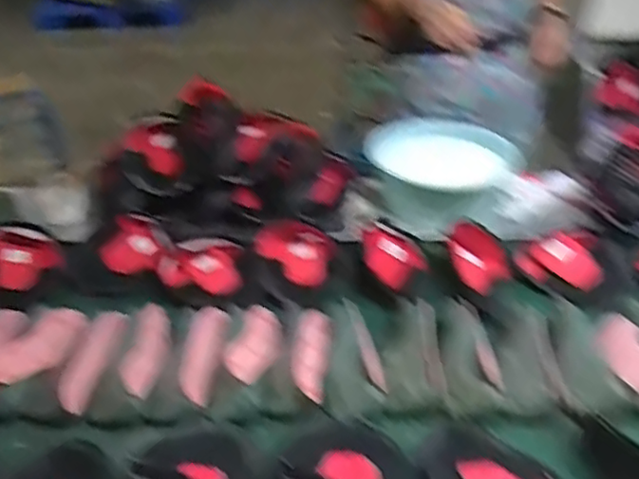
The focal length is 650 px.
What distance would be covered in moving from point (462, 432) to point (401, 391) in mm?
105

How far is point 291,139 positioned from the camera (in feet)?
4.47

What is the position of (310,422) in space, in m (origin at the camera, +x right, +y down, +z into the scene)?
(-0.013, 0.263, 0.935)

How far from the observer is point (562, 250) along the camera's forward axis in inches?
49.83

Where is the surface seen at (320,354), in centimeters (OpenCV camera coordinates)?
(0.1, 18.0, 102.3)

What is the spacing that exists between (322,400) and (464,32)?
0.86 meters

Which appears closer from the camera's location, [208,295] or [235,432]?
[235,432]

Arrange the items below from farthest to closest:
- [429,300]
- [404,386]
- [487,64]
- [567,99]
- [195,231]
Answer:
[567,99]
[487,64]
[195,231]
[429,300]
[404,386]

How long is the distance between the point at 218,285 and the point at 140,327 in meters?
0.23

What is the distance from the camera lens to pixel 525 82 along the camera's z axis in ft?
5.07

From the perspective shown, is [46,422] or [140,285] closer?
[46,422]

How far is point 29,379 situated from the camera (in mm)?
991

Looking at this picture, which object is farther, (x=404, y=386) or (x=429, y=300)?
(x=429, y=300)

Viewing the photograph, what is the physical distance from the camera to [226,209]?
4.291 feet

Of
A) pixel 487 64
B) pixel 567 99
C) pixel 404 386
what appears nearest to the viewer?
pixel 404 386

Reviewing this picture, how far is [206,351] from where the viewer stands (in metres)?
1.02

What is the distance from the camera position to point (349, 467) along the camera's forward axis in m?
0.87

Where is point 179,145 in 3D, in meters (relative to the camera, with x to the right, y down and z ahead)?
(-0.291, -0.195, 1.349)

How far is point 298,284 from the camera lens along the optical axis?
1262 mm

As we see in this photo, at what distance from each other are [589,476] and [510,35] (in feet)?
3.46

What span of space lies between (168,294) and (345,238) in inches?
14.71

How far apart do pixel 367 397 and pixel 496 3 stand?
41.49 inches

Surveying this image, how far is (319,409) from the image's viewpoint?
94.1cm
